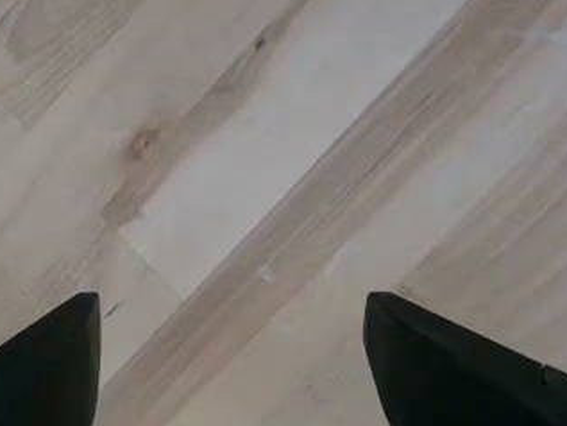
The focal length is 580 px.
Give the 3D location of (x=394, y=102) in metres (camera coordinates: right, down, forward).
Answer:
(0.036, -0.037, 0.202)

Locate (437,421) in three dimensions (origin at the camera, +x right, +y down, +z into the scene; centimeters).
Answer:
(2.1, 2.9, 8.6)

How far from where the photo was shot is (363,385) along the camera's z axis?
19.1 centimetres

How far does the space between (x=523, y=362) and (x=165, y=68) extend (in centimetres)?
17.0

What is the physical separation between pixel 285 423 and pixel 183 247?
6.8 cm

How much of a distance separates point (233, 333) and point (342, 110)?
0.09 meters

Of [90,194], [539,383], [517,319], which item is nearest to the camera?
[539,383]

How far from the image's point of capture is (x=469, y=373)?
0.08 meters

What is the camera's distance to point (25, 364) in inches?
2.76

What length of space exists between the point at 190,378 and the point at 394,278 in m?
0.08

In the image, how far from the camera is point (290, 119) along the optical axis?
8.11 inches

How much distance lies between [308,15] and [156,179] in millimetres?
80

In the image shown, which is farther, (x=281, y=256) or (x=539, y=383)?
(x=281, y=256)

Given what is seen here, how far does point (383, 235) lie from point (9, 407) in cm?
15.1

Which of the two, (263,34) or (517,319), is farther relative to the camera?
(263,34)

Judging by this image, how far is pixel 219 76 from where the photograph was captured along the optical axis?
0.694 ft

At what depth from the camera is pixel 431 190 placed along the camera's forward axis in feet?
0.65

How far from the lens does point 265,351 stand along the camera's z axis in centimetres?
19.5

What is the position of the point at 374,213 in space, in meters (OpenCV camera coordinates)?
(0.029, 0.000, 0.198)

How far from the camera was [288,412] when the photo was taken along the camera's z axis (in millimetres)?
192

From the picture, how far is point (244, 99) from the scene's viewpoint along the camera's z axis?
209 millimetres

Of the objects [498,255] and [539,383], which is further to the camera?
[498,255]

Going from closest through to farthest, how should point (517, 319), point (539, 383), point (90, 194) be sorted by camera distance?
point (539, 383) < point (517, 319) < point (90, 194)
